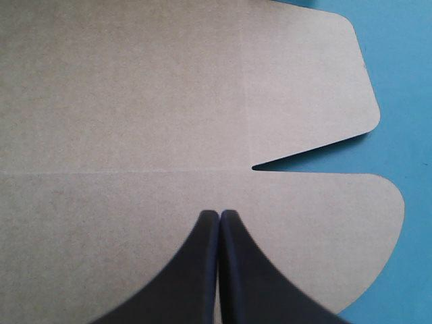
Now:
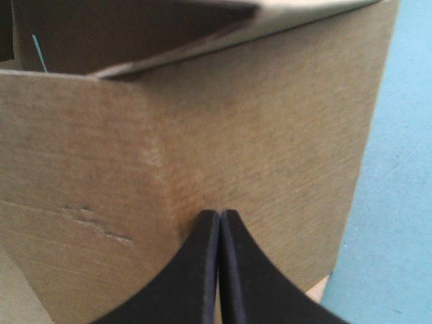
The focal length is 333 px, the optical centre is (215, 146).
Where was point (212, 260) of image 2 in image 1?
on the gripper
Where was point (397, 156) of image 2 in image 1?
out of view
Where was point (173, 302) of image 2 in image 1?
on the gripper
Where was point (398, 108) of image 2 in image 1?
out of view
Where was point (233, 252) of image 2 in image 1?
on the gripper
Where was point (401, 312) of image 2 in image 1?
out of view
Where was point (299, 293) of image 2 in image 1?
on the gripper
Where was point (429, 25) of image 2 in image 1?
out of view
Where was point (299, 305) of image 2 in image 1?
on the gripper
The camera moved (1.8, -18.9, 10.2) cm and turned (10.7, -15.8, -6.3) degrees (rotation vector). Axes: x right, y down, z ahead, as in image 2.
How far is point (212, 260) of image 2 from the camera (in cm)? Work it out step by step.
Same point in image 1: it moves with the camera, so can't triangulate
Estimated depth ≈ 8.8 cm
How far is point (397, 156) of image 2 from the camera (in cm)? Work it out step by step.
Same point in image 1: out of view, so can't triangulate
Estimated depth ≈ 27.7 cm
